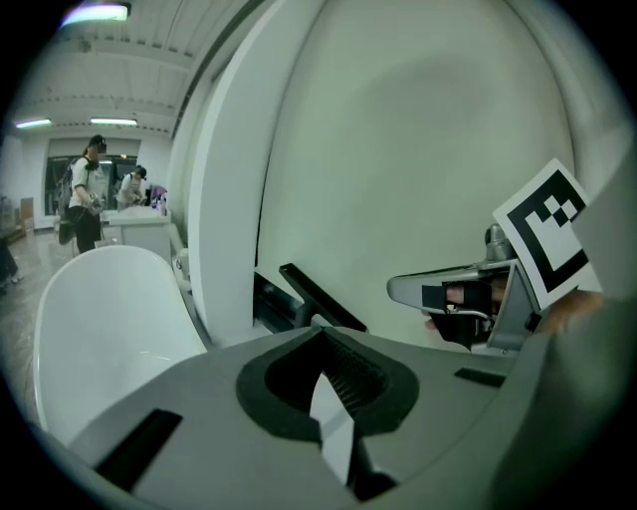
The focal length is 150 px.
From the camera, how far is the nozzle at pixel [321, 297]? In inches, please. Number only. 13.8
Report the point-to-point distance between the nozzle at pixel [321, 297] and point [319, 215]. In inches, please. Number only. 7.7
Guess how far point [360, 224] is from the lens. In inches, please. Number only. 11.7
